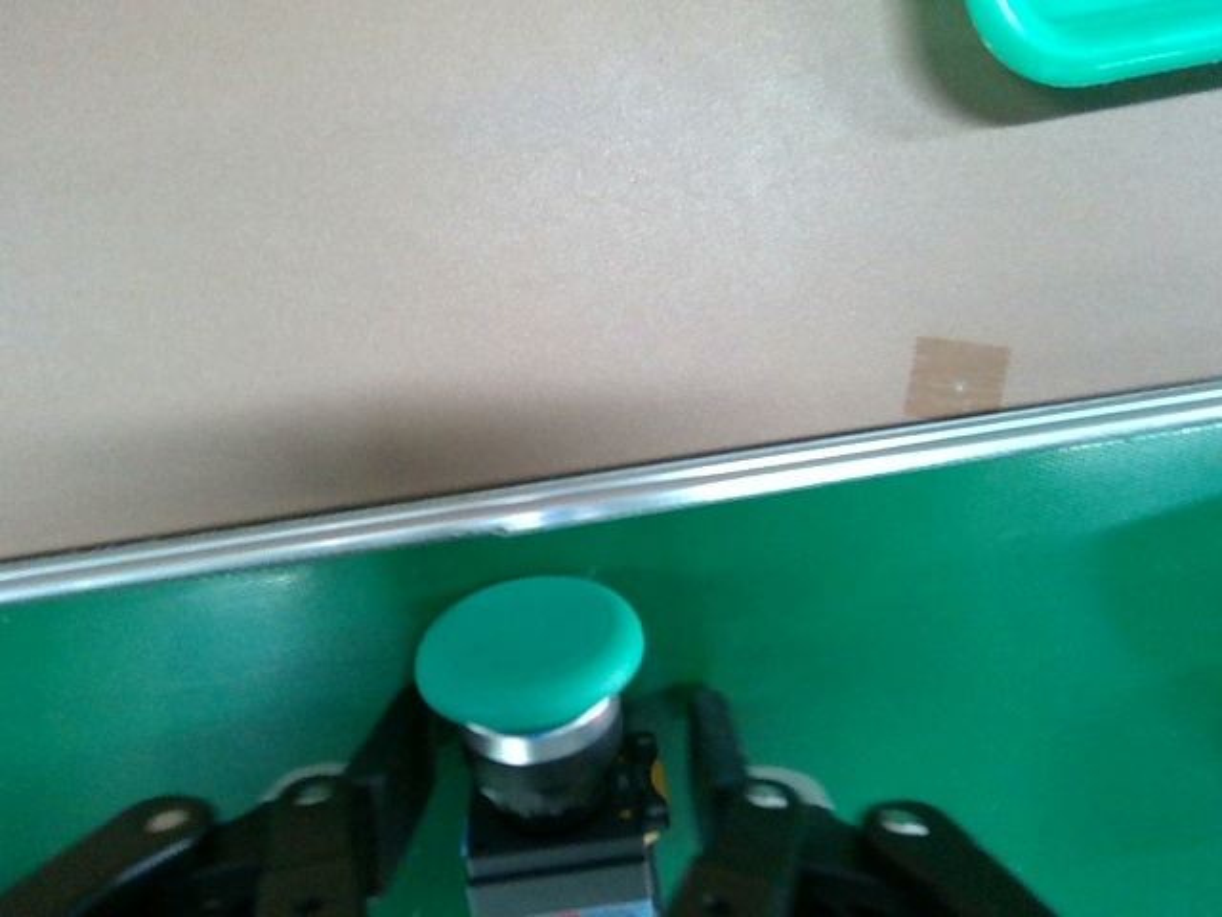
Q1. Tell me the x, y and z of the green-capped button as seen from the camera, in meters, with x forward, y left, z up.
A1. (0.128, 0.017, -0.034)

